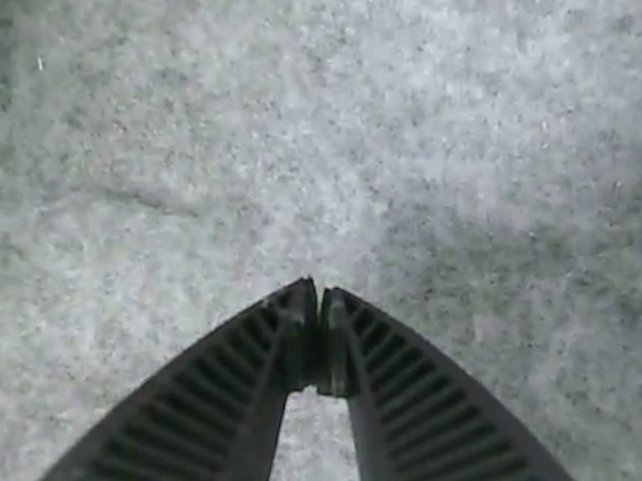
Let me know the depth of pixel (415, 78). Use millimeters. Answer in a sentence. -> Relative to the camera, pixel (415, 78) sits at a depth of 157 millimeters.
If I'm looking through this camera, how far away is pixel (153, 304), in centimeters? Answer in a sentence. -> The camera is separated from pixel (153, 304) by 16.2 centimeters.
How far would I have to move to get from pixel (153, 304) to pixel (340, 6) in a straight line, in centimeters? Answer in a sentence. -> Going straight from pixel (153, 304) to pixel (340, 6) covers 8.1 centimeters.
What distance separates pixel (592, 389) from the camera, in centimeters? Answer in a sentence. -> The distance between the lens and pixel (592, 389) is 14.4 centimeters.
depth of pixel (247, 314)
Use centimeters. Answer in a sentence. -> Along the camera's viewing axis, pixel (247, 314) is 11.9 centimeters out.
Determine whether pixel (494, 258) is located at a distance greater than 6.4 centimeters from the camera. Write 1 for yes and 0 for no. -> 1
